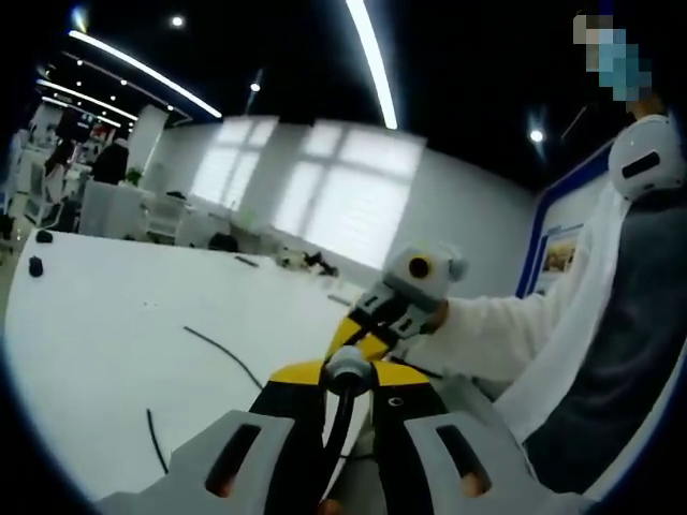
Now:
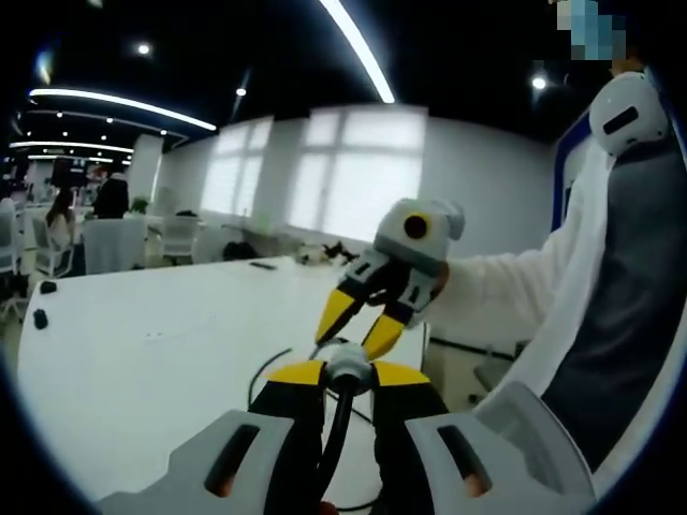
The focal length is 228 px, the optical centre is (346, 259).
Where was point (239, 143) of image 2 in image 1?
[240, 136]
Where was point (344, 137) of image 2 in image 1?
[341, 152]
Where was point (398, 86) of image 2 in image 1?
[404, 115]
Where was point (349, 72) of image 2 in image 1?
[361, 92]
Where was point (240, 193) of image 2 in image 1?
[232, 186]
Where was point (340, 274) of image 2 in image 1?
[316, 282]
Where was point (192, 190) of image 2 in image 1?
[185, 172]
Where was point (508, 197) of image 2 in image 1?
[485, 236]
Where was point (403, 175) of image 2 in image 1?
[390, 200]
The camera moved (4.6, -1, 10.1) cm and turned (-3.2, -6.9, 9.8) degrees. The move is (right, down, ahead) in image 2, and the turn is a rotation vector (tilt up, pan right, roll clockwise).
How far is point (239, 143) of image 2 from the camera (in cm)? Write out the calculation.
Same point in image 1: (240, 136)
Lens distortion: too large to triangulate
Estimated depth ≈ 318.8 cm
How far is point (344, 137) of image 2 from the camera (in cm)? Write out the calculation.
Same point in image 1: (341, 152)
Lens distortion: too large to triangulate
Estimated depth ≈ 256.2 cm
